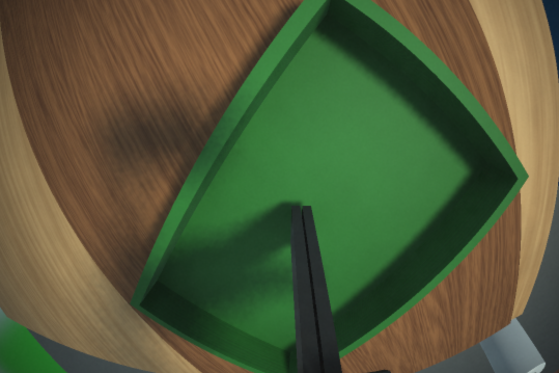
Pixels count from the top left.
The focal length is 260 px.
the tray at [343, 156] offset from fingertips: 2.1cm to the right / 3.3cm up / 0.8cm forward
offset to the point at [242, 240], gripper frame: 3.2cm to the left / 1.7cm down / 0.8cm forward
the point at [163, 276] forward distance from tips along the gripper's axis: 1.0cm
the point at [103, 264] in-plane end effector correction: 15.9cm to the left / 6.1cm down
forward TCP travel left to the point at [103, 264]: 1.8cm
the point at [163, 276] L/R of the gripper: left
